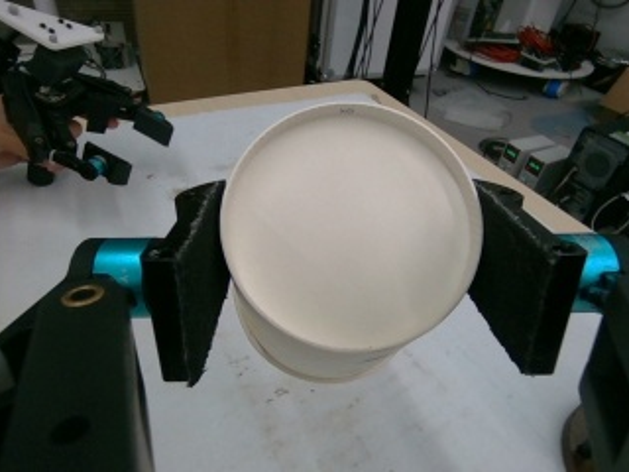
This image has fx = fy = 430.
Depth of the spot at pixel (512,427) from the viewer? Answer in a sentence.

The spot at pixel (512,427) appears at a camera distance of 27.7 cm.

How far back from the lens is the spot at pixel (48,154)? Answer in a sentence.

The estimated depth of the spot at pixel (48,154) from the camera is 33.4 cm.

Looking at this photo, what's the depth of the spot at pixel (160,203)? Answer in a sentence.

The spot at pixel (160,203) lies at roughly 42.2 cm from the camera.

